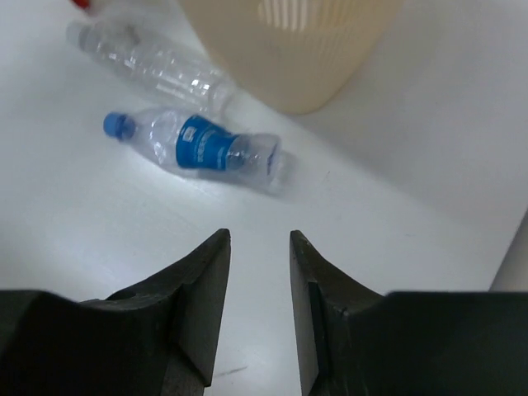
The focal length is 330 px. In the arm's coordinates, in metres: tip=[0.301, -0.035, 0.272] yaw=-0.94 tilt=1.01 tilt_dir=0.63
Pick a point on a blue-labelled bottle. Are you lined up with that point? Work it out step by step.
Blue-labelled bottle: pixel (202, 144)
Spot straight below the gripper: (268, 239)
Gap right in the image ≈ -0.069 m
Gap up in the image ≈ 0.099 m
Image right, in the arm's axes = (cos(yaw), sin(yaw)) = (cos(-0.94), sin(-0.94)) = (0.590, -0.808)
Image up, in the arm's axes = (-sin(yaw), cos(yaw)) = (0.808, 0.590)
Move = gap right × image right + gap up × image up = -0.069 × (0.590, -0.808) + 0.099 × (0.808, 0.590) = (0.039, 0.114) m
Goal = tip + move = (0.301, -0.035) + (0.039, 0.114) = (0.340, 0.079) m
Length of the move = √(0.039² + 0.114²) = 0.120 m
Lined up (within 0.02 m)? 0.120 ≥ 0.02, so no
